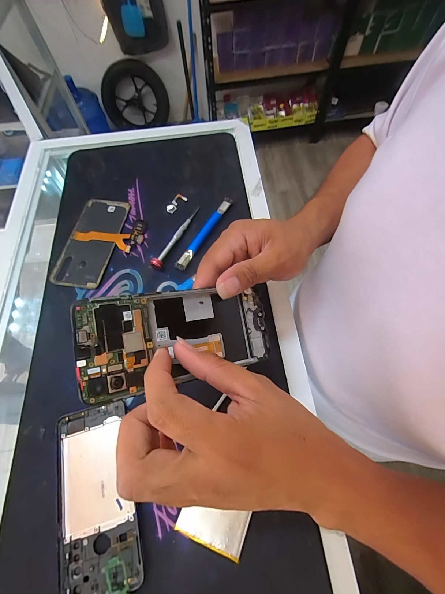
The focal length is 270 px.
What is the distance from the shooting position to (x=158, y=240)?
38.4cm

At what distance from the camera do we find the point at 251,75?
1669mm

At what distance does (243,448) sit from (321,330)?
0.579 feet

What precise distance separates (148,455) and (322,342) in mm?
207

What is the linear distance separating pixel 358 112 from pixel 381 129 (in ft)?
6.896

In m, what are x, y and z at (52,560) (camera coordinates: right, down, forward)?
(-0.152, 0.235, 0.237)

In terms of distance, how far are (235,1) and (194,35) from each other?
281 mm

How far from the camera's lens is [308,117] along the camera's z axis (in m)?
1.866

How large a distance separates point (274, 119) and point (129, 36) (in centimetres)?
105.8

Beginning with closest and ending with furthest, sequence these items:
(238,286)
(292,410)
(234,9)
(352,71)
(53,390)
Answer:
(292,410), (238,286), (53,390), (234,9), (352,71)

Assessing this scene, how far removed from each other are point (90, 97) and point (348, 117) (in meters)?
1.856

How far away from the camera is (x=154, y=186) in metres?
0.434

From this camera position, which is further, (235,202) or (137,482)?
(235,202)

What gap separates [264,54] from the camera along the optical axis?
1613 mm

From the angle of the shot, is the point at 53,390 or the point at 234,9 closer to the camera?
the point at 53,390

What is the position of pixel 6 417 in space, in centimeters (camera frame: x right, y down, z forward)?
(-37.0, 20.6, 45.4)

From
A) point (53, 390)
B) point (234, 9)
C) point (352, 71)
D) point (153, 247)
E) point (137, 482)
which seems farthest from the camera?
point (352, 71)

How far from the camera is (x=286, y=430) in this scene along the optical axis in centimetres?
16.4

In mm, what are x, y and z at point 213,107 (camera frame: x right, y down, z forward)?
(-57, -1254, 1757)

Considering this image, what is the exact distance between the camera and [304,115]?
1.858 metres

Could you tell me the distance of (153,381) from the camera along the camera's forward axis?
161mm

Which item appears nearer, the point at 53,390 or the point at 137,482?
the point at 137,482

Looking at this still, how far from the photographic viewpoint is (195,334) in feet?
0.702
